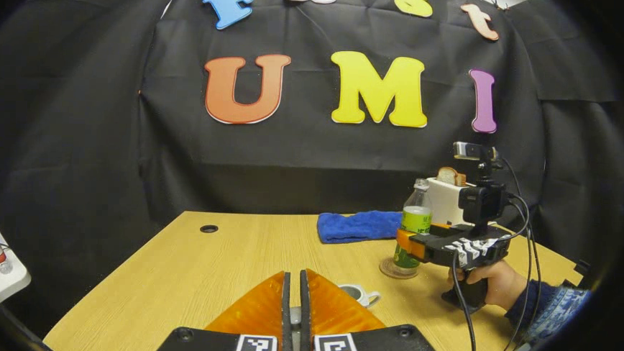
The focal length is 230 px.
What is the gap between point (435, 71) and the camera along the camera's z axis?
676mm

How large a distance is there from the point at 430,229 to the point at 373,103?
1.634 feet

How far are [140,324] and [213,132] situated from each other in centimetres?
65.2

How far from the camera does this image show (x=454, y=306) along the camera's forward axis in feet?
0.880

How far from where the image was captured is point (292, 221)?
0.674 m

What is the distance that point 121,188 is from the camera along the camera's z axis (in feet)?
1.889

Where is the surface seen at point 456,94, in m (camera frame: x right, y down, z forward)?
(0.539, -0.337, 0.678)

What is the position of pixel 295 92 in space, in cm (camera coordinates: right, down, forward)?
(-4.8, -30.5, 69.9)

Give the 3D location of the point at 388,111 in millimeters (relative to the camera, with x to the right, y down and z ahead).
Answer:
(254, -238, 697)

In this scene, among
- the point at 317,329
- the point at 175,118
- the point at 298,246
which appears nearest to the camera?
the point at 317,329

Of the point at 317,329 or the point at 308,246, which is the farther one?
the point at 308,246

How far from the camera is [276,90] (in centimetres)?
69.8

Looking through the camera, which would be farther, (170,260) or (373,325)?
(170,260)

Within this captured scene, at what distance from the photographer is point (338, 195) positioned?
72.0cm

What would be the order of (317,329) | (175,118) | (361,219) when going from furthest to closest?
1. (175,118)
2. (361,219)
3. (317,329)

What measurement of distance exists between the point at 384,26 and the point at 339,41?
0.206 m

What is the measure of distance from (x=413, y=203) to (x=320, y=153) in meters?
0.387

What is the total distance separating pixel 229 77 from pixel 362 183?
1.977ft

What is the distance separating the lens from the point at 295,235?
0.578 meters

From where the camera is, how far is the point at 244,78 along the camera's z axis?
694 mm

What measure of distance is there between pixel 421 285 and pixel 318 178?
46.4 cm

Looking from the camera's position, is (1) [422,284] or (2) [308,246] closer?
(1) [422,284]

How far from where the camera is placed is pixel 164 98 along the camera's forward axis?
65.0 cm
